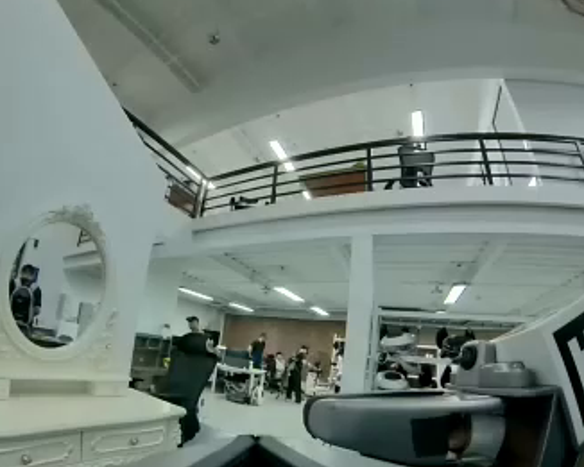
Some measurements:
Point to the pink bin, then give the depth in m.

No pink bin visible.

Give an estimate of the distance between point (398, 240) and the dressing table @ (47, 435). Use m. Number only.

3.19

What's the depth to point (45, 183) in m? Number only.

0.91

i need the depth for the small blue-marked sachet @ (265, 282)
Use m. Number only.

Not in this picture.

